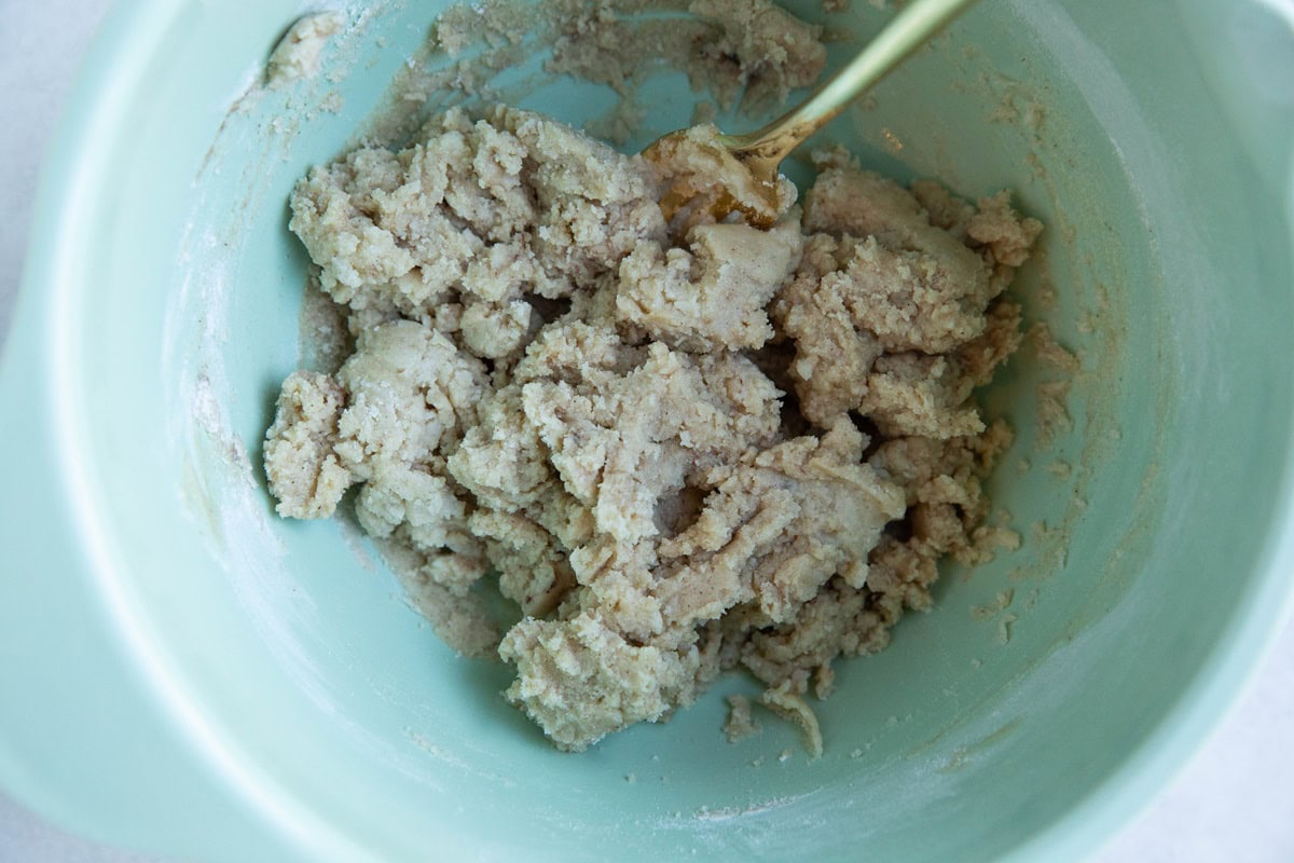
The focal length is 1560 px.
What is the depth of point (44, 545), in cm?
26.3
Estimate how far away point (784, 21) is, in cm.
33.6
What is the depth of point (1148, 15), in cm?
28.7
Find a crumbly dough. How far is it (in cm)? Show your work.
Pixel: (648, 413)
Edges: (291, 377), (990, 465)
Span in the image = √((990 − 291)² + (465 − 377)²) = 705 px
Real span ≈ 14.5 cm
Distance from the camera = focal length × real span / span in the image = 1560 × 14.5 / 705 = 32.1 cm
